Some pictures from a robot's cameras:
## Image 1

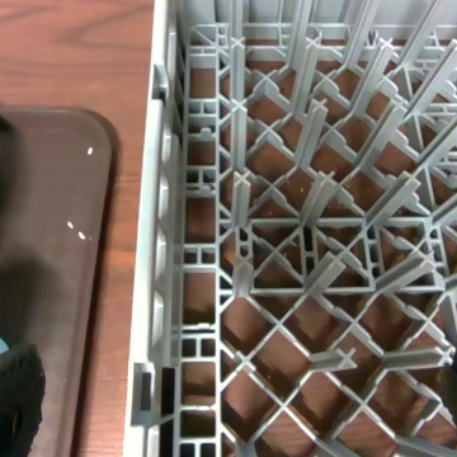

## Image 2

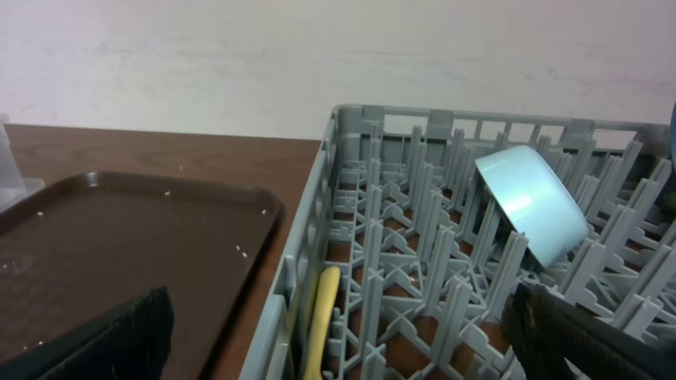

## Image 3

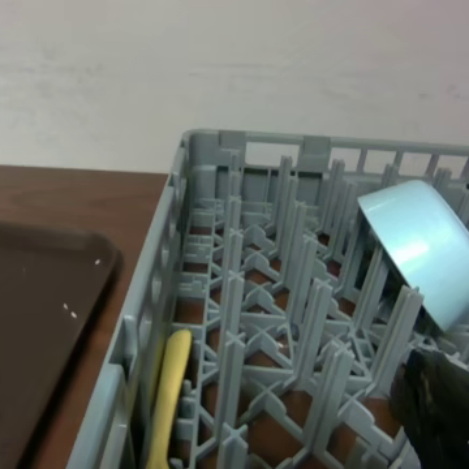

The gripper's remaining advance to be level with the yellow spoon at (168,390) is 12 centimetres.
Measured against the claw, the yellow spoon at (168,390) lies left.
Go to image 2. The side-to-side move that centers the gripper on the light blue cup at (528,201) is 16 centimetres right.
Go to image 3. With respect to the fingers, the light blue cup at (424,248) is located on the right.
